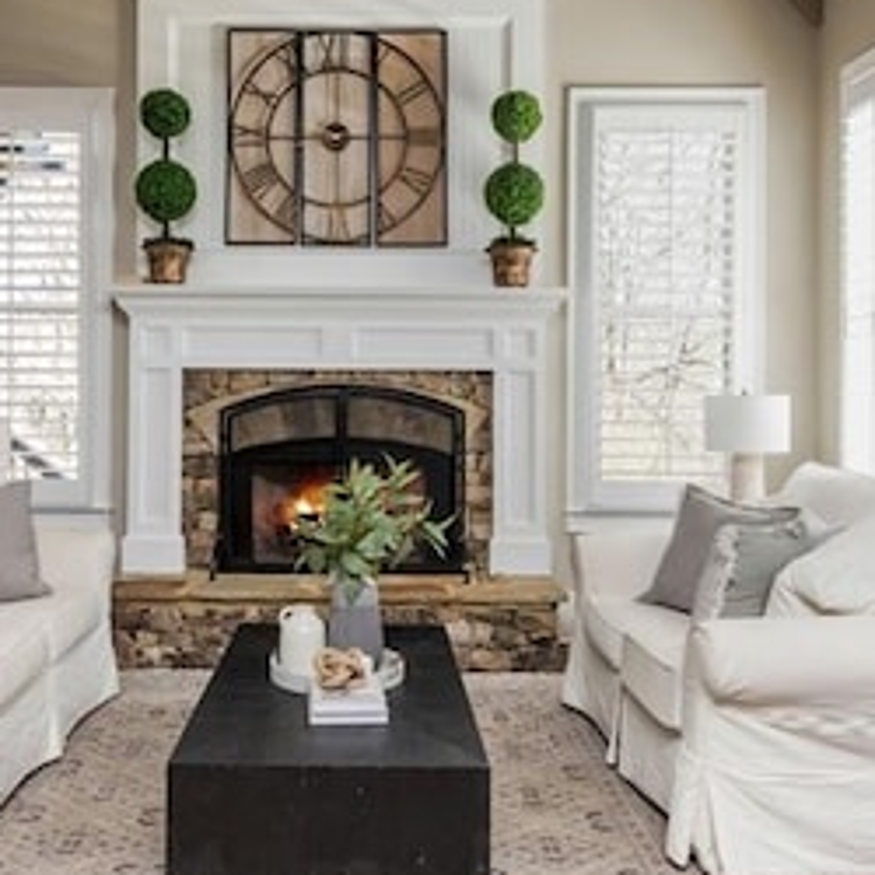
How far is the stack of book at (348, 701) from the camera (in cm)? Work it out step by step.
Opposite edges: (306, 700), (388, 700)
Actual size ~ 20.5 cm
Size in pixels = 388 - 306 = 82 px
Focal length ~ 1260 px
Distance = focal length * actual size / size in pixels = 1260 * 20.5 / 82 = 315.0 cm
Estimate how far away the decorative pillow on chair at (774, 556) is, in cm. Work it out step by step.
Opposite edges: (731, 529), (836, 530)
Actual size ~ 28.8 cm
Size in pixels = sqrt((836 - 731)**2 + (530 - 529)**2) = 105 px
Distance = focal length * actual size / size in pixels = 1260 * 28.8 / 105 = 345.6 cm
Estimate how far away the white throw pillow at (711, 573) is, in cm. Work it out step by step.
Opposite edges: (729, 525), (703, 622)
Actual size ~ 27.5 cm
Size in pixels = sqrt((729 - 703)**2 + (622 - 525)**2) = 100 px
Distance = focal length * actual size / size in pixels = 1260 * 27.5 / 100 = 346.5 cm
